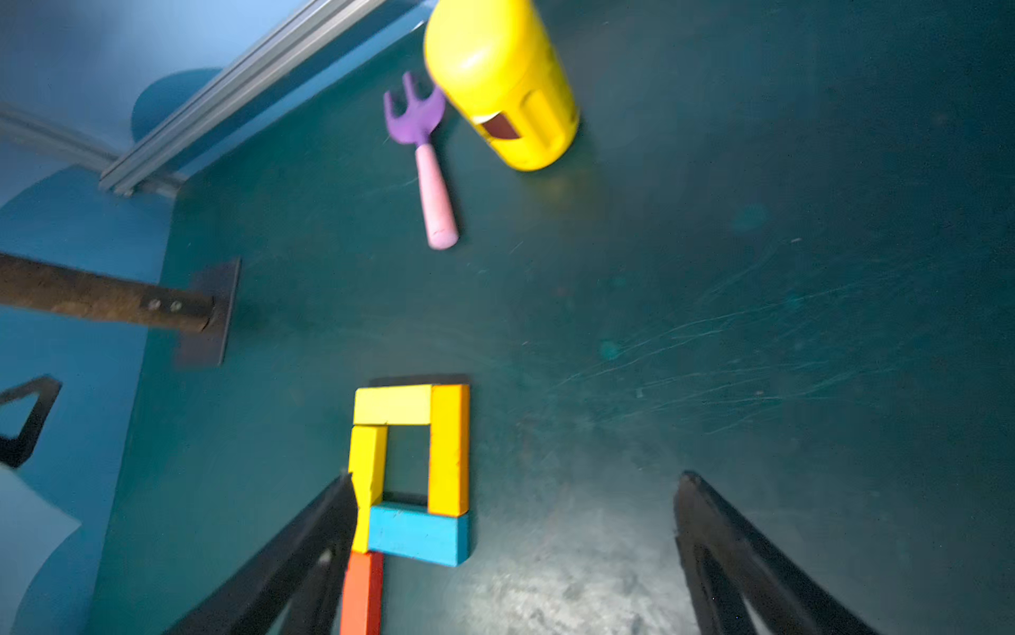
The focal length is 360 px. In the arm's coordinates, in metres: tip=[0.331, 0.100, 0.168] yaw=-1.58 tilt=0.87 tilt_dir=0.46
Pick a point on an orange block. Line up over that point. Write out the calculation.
Orange block: at (365, 574)
Where the gripper would land: (624, 455)
Gap right in the image ≈ -0.211 m
Gap up in the image ≈ -0.095 m
Image right, in the arm's axes = (cos(yaw), sin(yaw)) = (cos(-1.58), sin(-1.58)) = (-0.009, -1.000)
Image up, in the arm's axes = (-sin(yaw), cos(yaw)) = (1.000, -0.009)
Move = gap right * image right + gap up * image up = -0.211 * (-0.009, -1.000) + (-0.095) * (1.000, -0.009) = (-0.093, 0.212) m
Target = tip + move = (0.331, 0.100) + (-0.093, 0.212) = (0.238, 0.312) m
Length of the move = sqrt((-0.093)^2 + 0.212^2) = 0.232 m
Lined up already (within 0.02 m)? 0.232 >= 0.02, so no
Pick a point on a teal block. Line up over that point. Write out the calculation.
Teal block: at (414, 534)
Where the gripper would land: (624, 455)
Gap right in the image ≈ -0.159 m
Gap up in the image ≈ -0.060 m
Image right, in the arm's axes = (cos(yaw), sin(yaw)) = (cos(-1.58), sin(-1.58)) = (-0.009, -1.000)
Image up, in the arm's axes = (-sin(yaw), cos(yaw)) = (1.000, -0.009)
Move = gap right * image right + gap up * image up = -0.159 * (-0.009, -1.000) + (-0.060) * (1.000, -0.009) = (-0.059, 0.160) m
Target = tip + move = (0.331, 0.100) + (-0.059, 0.160) = (0.272, 0.260) m
Length of the move = sqrt((-0.059)^2 + 0.160^2) = 0.171 m
Lined up already (within 0.02 m)? 0.171 >= 0.02, so no
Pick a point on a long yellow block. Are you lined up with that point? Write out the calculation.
Long yellow block: at (368, 446)
Where the gripper would land: (624, 455)
Gap right in the image ≈ -0.219 m
Gap up in the image ≈ -0.003 m
Image right, in the arm's axes = (cos(yaw), sin(yaw)) = (cos(-1.58), sin(-1.58)) = (-0.009, -1.000)
Image up, in the arm's axes = (-sin(yaw), cos(yaw)) = (1.000, -0.009)
Move = gap right * image right + gap up * image up = -0.219 * (-0.009, -1.000) + (-0.003) * (1.000, -0.009) = (-0.001, 0.219) m
Target = tip + move = (0.331, 0.100) + (-0.001, 0.219) = (0.330, 0.319) m
Length of the move = sqrt((-0.001)^2 + 0.219^2) = 0.219 m
Lined up (within 0.02 m)? 0.219 >= 0.02, so no
